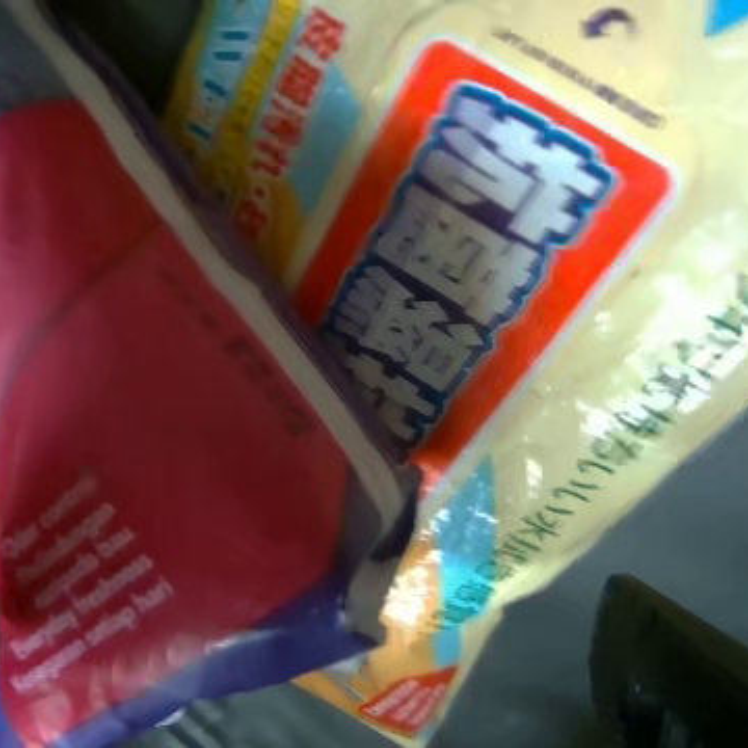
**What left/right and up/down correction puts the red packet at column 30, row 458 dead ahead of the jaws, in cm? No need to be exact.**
Left by 3 cm and up by 2 cm.

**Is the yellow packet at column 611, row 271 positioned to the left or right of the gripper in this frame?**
Right.

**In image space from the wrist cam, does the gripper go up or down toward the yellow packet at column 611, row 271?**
Up.

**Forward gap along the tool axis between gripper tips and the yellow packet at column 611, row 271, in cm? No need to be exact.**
3 cm.

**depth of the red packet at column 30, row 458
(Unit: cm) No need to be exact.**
9 cm.

